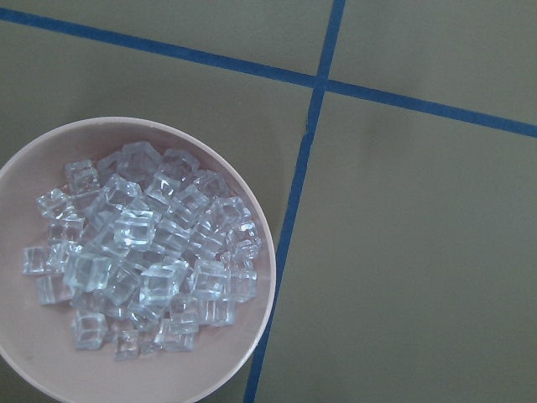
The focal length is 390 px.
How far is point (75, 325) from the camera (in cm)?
30.7
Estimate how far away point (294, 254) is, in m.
0.350
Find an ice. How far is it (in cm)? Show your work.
Position in the image: (53, 291)
Edge pixels: (50, 275), (56, 302)
Size in pixels = √((56 − 50)² + (302 − 275)²) = 28 px
Physical size ≈ 2.2 cm
Distance = focal length × physical size ÷ size in pixels = 390 × 2.2 ÷ 28 = 30.6 cm
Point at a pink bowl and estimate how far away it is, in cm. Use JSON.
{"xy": [36, 339], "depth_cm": 28.5}
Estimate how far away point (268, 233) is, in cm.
25.1
